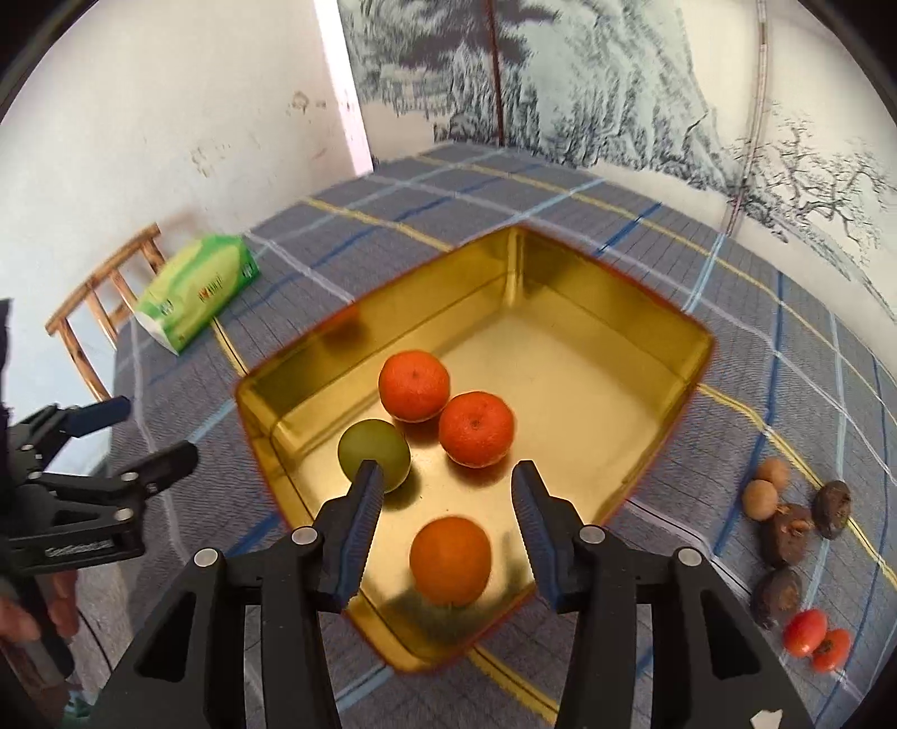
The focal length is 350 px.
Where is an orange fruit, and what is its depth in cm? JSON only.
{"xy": [449, 558], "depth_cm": 12.6}
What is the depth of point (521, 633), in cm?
12.6
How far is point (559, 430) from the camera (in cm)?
19.1
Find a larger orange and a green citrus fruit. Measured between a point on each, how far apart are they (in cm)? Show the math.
Larger orange: pixel (415, 388), depth ≈ 18.0 cm
Green citrus fruit: pixel (378, 441), depth ≈ 16.0 cm
Gap in the image plane ≈ 3.0 cm
Depth gap = 18.0 − 16.0 = 2.0 cm
Distance = √(gap in the image plane² + depth gap²) = √(3.0² + 2.0²) = 3.6 cm
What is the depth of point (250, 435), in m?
0.151
